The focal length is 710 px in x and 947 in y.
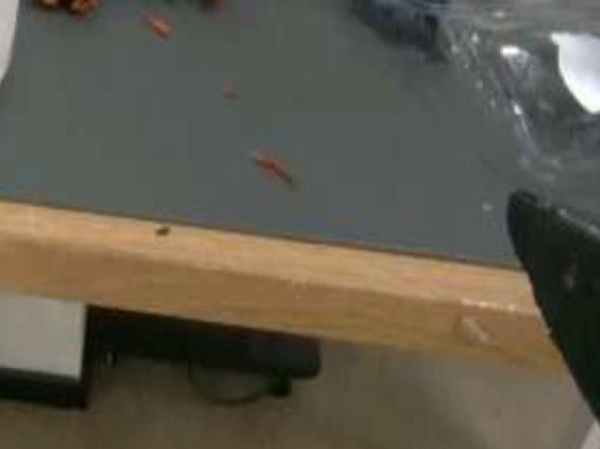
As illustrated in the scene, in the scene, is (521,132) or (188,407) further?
(188,407)

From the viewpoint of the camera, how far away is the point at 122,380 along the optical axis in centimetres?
126.5

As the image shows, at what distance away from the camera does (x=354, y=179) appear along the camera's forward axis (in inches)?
13.37

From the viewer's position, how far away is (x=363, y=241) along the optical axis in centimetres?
30.6

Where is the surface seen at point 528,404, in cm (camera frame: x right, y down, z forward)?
(43.5, 26.6, 152.2)

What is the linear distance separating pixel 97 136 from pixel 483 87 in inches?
8.29

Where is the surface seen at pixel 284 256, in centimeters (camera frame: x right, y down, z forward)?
(-0.8, 1.0, 28.8)

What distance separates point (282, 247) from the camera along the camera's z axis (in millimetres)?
293

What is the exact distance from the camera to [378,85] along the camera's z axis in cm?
41.7

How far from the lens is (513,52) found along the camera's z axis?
412 mm

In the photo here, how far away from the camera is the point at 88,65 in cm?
35.6

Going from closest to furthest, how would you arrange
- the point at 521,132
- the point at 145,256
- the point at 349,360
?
the point at 145,256 → the point at 521,132 → the point at 349,360

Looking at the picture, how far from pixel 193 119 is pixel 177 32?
82 millimetres

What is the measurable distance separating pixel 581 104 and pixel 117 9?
26.0 cm

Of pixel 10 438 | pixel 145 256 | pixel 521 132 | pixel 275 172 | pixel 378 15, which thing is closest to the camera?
pixel 145 256

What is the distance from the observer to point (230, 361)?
4.345 feet

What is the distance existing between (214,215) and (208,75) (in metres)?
0.104

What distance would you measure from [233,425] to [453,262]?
1.005 meters

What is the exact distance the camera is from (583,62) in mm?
423

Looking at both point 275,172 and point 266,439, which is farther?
point 266,439

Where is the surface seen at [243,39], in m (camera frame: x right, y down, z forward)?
(-0.035, -0.083, 0.422)

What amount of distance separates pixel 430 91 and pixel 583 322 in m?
0.328

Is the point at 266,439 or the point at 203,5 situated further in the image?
the point at 266,439
